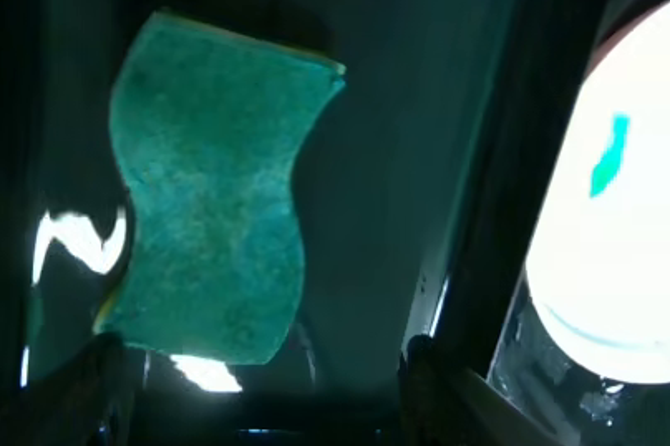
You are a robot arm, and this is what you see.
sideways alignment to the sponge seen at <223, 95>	left 1.3 centimetres
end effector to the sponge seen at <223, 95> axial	9.0 centimetres
